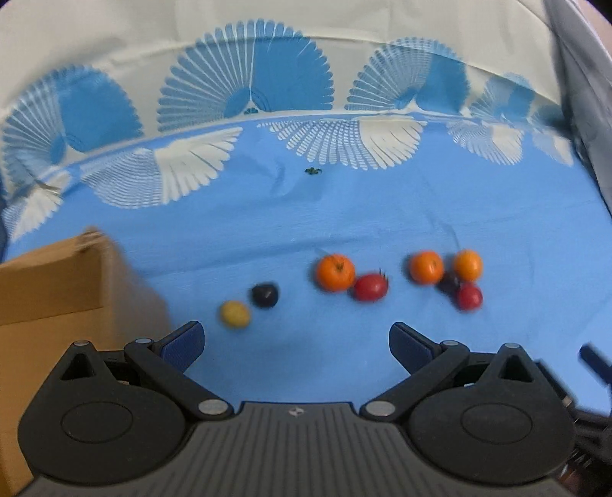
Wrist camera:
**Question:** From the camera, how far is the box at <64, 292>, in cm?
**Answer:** 18.6 cm.

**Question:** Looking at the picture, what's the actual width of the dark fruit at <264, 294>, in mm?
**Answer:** 26 mm.

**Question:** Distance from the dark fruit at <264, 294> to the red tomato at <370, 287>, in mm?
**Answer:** 101 mm.

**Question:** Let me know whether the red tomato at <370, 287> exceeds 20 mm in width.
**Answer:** Yes.

